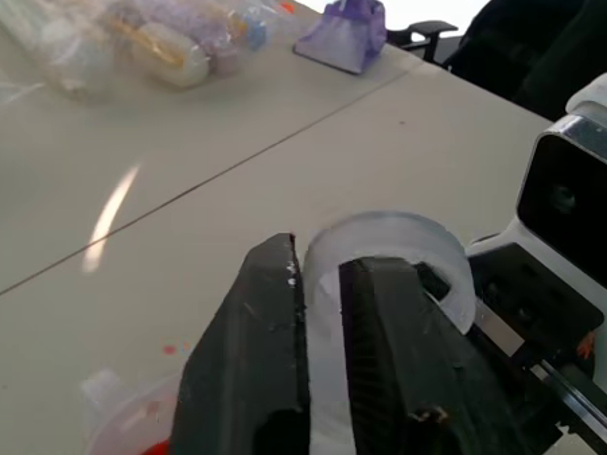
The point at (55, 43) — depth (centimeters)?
The camera is 44.2 centimeters from the point at (55, 43).
